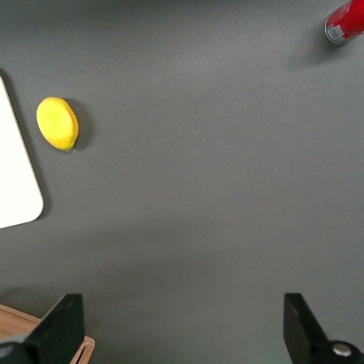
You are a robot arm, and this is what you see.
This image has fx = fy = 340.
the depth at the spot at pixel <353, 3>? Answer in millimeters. roughly 443 mm
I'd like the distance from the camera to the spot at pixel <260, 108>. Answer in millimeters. roughly 568 mm
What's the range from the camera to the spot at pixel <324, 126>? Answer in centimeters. roughly 57.1 cm
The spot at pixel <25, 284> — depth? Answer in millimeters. roughly 643 mm
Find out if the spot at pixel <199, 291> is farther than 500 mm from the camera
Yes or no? yes
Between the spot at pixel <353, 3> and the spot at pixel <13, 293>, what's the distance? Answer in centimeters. roughly 73.2 cm
